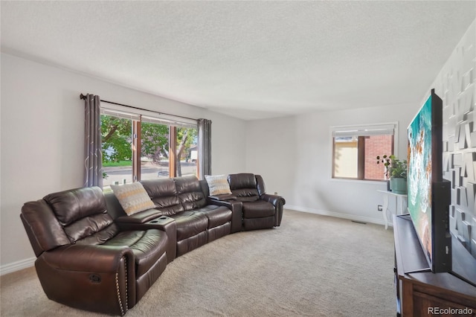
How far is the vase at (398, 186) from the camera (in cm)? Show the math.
Edge pixels: (389, 186), (407, 186)
Physical size ~ 28.9 cm
Size in the image = 407 - 389 = 18 px
Focal length ~ 220 px
Depth = focal length * physical size / size in the image = 220 * 28.9 / 18 = 353.2 cm
